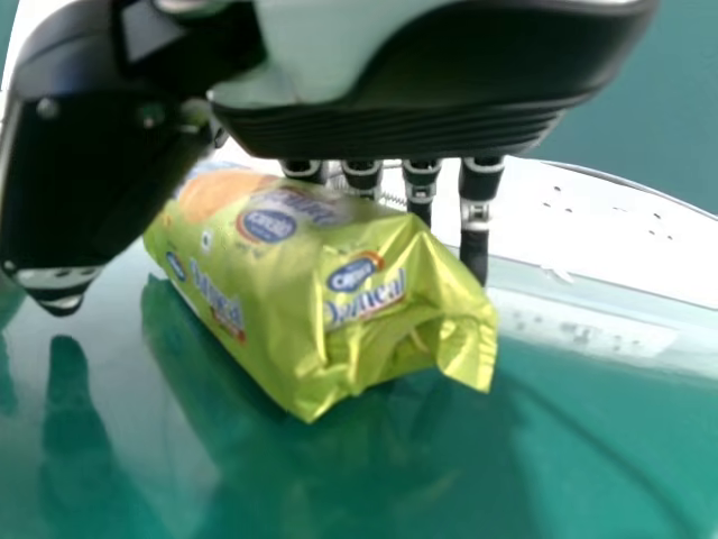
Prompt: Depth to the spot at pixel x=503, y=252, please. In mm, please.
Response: It's 377mm away.

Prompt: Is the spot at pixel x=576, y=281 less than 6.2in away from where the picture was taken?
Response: no

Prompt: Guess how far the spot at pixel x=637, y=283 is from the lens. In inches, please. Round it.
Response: I'd estimate 14in.

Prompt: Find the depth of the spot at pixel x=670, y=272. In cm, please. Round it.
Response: 36cm.

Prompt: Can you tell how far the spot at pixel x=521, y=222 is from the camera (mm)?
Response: Looks like 382mm.

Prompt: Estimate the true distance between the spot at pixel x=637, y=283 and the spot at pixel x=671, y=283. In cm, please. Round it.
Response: Just about 4cm.

